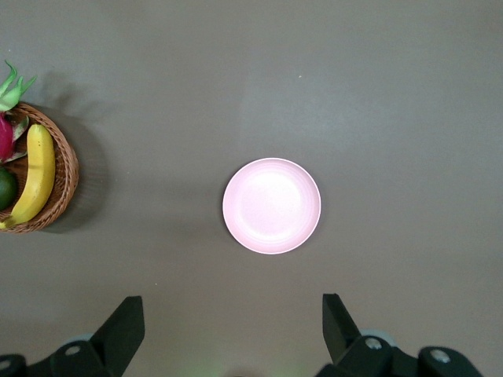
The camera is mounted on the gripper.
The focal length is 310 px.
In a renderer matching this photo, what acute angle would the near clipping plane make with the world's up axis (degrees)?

82

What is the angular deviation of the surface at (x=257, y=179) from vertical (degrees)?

86

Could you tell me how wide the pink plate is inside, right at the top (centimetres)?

17.9

